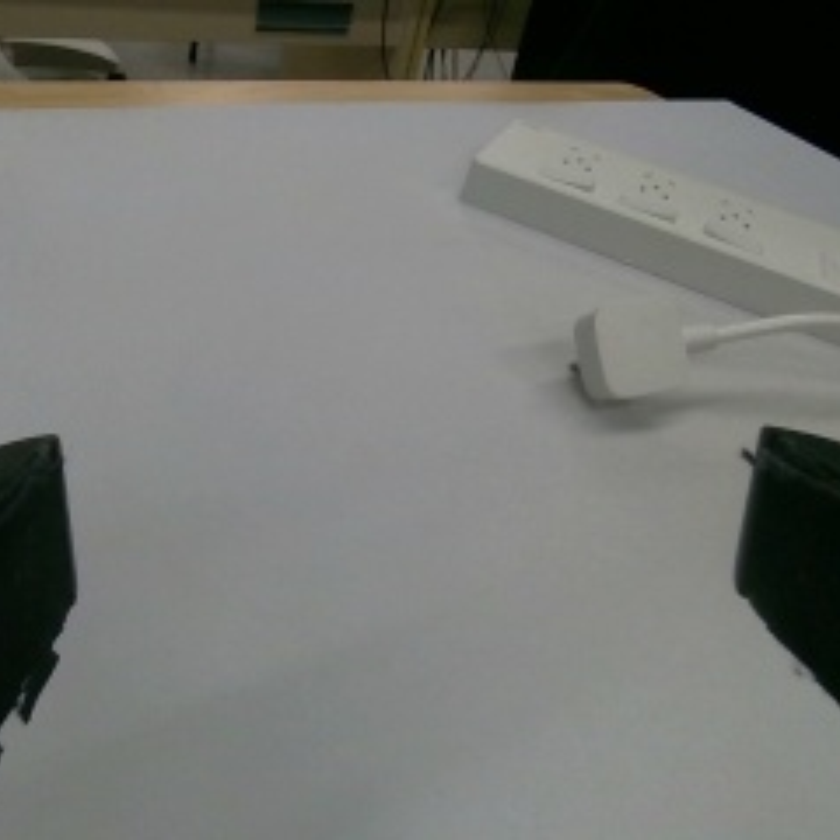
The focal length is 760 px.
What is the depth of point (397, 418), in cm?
26.8
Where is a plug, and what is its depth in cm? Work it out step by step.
Pixel: (631, 365)
Opposite edges: (578, 360), (684, 337)
Apparent size = sqrt((684 - 578)^2 + (360 - 337)^2) = 108 px
Real size: about 4.0 cm
Distance from the camera = focal length * real size / apparent size = 760 * 4.0 / 108 = 28.1 cm
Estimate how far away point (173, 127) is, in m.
0.423
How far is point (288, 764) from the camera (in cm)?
17.1
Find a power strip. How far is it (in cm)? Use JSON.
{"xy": [750, 253], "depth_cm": 37.1}
